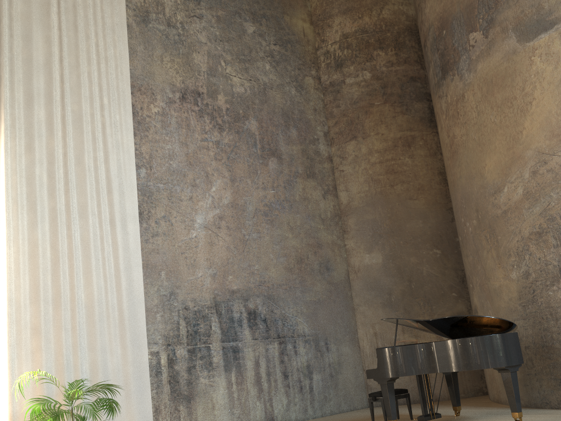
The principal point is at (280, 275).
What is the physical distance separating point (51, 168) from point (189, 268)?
87.1 inches

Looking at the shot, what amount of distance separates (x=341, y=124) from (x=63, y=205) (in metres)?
5.49

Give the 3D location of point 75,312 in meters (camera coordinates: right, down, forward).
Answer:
(-2.46, 0.44, 5.79)

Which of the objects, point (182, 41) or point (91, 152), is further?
point (182, 41)

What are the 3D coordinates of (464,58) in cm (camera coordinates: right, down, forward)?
(264, -311, 691)

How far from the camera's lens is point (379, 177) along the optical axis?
8.91 m

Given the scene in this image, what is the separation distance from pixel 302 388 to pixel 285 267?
1990 millimetres

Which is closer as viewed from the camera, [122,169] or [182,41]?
[122,169]

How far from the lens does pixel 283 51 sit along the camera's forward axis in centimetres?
916

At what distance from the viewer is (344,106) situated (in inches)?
367

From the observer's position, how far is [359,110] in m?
9.20

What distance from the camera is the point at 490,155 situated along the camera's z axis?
6.52m

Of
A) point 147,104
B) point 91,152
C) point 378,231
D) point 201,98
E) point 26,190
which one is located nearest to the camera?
point 26,190

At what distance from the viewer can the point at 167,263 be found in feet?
22.4

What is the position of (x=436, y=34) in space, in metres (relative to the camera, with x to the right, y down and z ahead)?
(2.46, -3.79, 7.58)

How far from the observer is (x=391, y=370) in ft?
18.0

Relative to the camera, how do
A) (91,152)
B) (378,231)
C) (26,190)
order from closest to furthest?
1. (26,190)
2. (91,152)
3. (378,231)

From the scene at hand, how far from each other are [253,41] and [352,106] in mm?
2179

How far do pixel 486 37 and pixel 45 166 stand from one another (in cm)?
604

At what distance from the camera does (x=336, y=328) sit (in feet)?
27.5

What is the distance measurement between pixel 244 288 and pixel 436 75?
4618 millimetres

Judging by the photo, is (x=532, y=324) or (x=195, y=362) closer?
(x=532, y=324)

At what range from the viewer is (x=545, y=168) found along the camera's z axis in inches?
228
